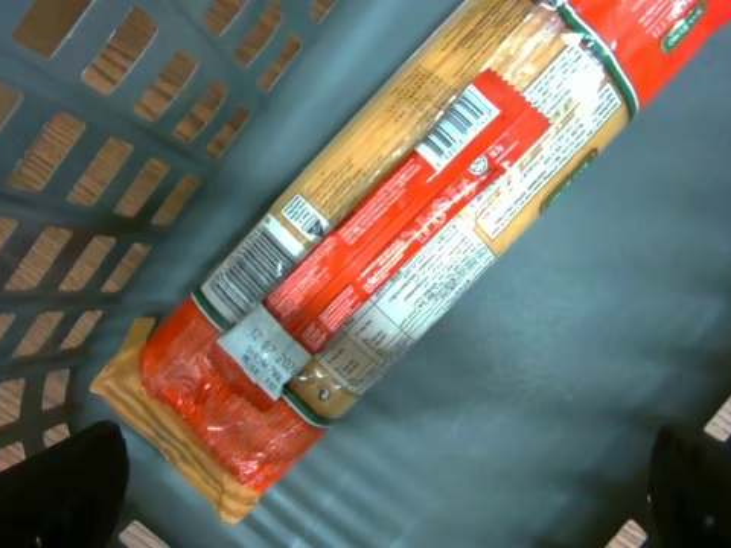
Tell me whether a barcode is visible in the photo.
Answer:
Yes, a barcode is visible.
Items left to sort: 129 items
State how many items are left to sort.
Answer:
There are 129 items left to sort.
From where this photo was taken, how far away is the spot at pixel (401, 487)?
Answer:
0.230 m
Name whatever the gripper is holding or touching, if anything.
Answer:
nothing
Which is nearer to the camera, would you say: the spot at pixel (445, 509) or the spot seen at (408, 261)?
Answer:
the spot seen at (408, 261)
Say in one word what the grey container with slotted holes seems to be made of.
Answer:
plastic
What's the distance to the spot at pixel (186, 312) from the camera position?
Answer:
0.212 m
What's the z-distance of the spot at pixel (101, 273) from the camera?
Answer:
0.197 m
